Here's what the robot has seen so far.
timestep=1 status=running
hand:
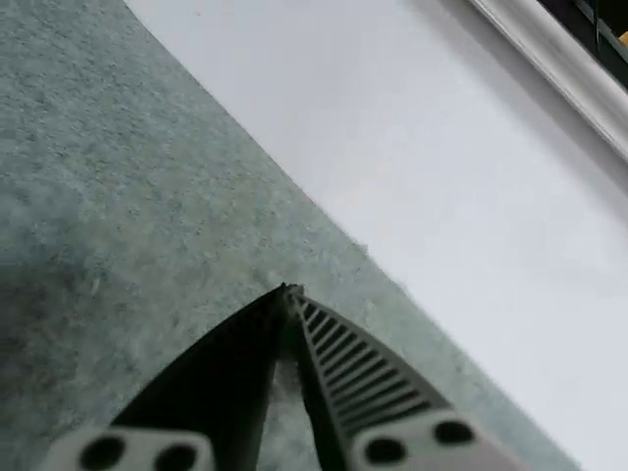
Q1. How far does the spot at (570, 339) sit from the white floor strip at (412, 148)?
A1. ~0.246 meters.

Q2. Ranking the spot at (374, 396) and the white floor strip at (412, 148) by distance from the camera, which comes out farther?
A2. The white floor strip at (412, 148).

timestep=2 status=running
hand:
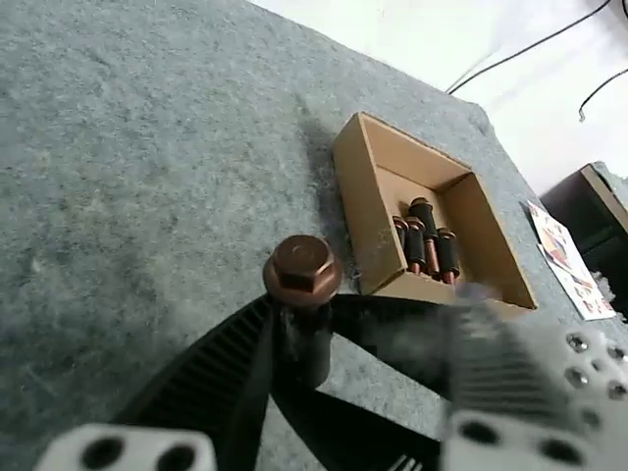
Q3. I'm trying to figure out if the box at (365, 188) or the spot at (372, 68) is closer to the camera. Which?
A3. The box at (365, 188).

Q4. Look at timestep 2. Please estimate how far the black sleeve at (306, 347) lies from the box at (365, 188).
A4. ~0.206 meters.

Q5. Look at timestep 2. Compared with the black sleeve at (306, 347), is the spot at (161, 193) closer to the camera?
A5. No.

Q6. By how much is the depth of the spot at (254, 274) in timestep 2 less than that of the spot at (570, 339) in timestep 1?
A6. 0.193 meters.

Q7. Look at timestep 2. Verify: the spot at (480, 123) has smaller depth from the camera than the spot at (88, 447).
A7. No.

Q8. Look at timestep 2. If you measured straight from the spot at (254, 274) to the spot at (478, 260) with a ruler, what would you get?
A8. ~0.216 meters.

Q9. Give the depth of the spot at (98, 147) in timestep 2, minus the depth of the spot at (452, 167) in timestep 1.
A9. -0.192 meters.

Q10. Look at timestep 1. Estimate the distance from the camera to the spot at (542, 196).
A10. ~0.409 meters.

